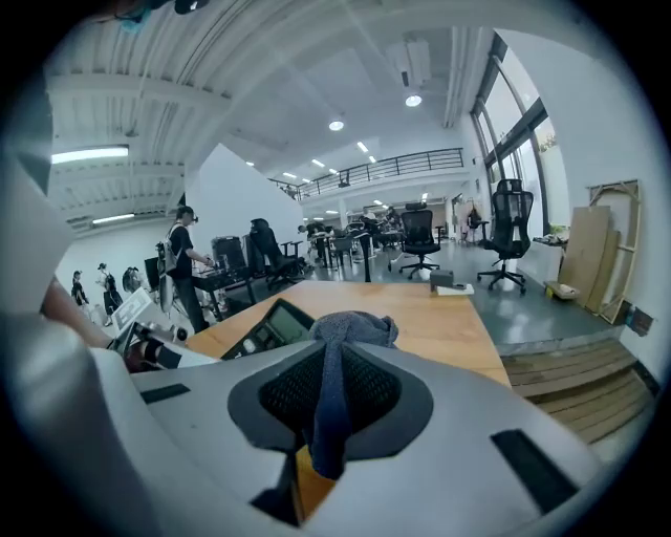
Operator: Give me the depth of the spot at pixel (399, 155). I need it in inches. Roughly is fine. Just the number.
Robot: 212
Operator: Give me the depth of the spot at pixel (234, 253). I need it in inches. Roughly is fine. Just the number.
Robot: 122
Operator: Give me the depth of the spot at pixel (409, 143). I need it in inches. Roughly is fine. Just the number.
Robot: 196
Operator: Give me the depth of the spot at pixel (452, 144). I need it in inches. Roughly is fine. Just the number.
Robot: 164
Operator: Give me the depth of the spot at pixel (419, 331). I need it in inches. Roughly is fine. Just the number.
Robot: 17
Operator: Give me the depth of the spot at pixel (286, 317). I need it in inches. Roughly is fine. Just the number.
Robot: 6
